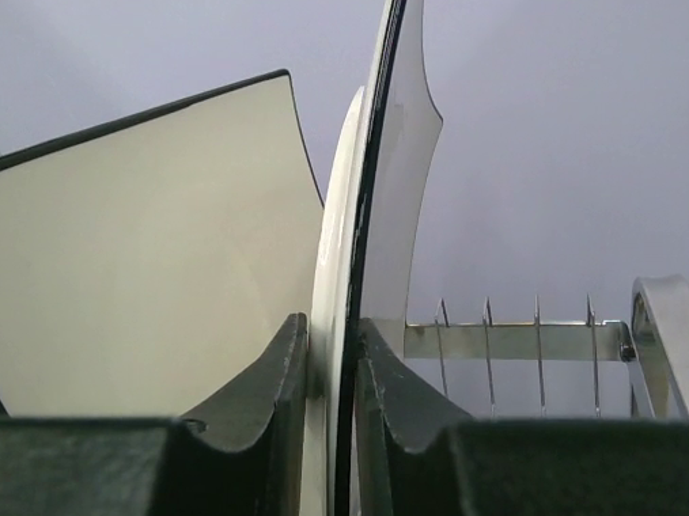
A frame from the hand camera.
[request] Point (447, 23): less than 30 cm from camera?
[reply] no
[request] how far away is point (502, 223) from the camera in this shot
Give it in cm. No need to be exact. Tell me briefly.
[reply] It's about 57 cm away.
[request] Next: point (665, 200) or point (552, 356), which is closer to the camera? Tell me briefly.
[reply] Closer: point (552, 356)
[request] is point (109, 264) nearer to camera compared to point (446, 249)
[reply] yes
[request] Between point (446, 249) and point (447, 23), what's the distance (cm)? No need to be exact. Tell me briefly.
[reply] Looks like 24 cm.
